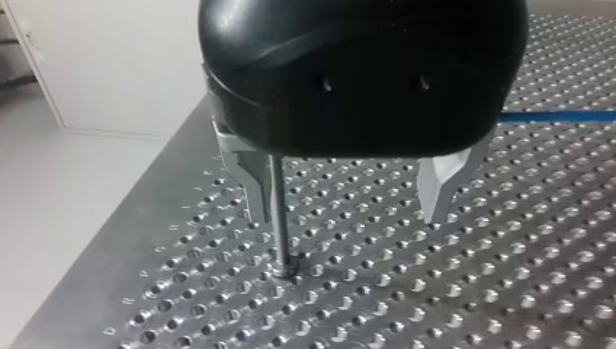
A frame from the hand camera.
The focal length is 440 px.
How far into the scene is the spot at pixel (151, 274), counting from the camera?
27.4 cm.

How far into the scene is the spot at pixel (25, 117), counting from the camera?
170.6 cm.

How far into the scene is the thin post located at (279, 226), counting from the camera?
24.7 cm.

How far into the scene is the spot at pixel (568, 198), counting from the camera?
31.3 cm.

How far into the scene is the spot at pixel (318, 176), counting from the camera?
33.9 cm.

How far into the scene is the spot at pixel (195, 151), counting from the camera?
36.9 cm.

